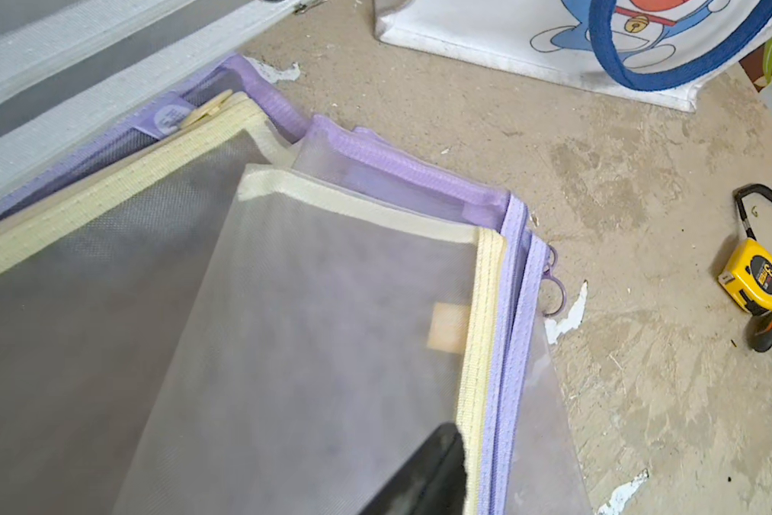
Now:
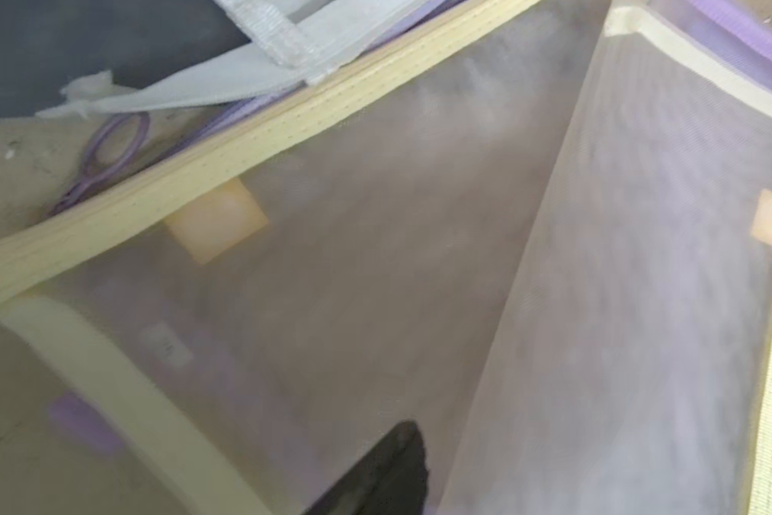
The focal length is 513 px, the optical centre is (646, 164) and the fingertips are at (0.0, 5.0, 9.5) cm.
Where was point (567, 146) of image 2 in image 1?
[197, 310]
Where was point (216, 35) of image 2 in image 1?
out of view
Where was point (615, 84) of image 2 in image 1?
[256, 241]
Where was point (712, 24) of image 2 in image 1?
[370, 168]
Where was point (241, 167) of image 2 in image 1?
out of view
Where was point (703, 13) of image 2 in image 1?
[360, 160]
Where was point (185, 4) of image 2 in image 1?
out of view
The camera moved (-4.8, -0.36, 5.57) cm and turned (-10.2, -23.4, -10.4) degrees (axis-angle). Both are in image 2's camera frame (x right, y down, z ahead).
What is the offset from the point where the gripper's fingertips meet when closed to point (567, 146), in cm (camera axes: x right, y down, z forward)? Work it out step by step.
Same point in image 1: (197, 310)
Lens distortion: small
Corrected for the turn = (197, 310) rotated by (10.2, 23.4, 10.4) degrees = (479, 147)
Disparity in x = 479 - 567 = -88 px
Pixels from centre = 479 - 646 = -167 px
Depth = (focal length · move right - pixels from centre · move ahead) / disparity = (513 · (-4.8) - (-167) · 5.57) / (-88) = (-2462.4 - (-930.19)) / (-88) = -1532.21 / (-88) = 17.4 cm
Right of the camera = (x - centre x) · depth / focal length = (567 - 646) · 17.4 / 513 = -2.7 cm
Down from the camera = (y - centre y) · depth / focal length = (146 - 164) · 17.4 / 513 = -0.6 cm
From the fingertips = (right, down, depth) - fingertips = (-2.7, -0.6, 17.4) - (0.0, 5.0, 9.5) = (-2.7, -5.6, 7.9) cm
Between the fingers? no
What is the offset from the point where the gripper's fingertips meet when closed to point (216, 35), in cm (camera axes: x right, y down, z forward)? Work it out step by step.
Same point in image 1: out of view, so can't triangulate
Depth by eye ≈ 16.5 cm
Right of the camera ≈ -13.9 cm
Down from the camera ≈ -3.9 cm
From the fingertips = (right, down, depth) - fingertips = (-13.9, -3.9, 16.5) - (0.0, 5.0, 9.5) = (-13.9, -8.9, 7.0) cm
Between the fingers? no
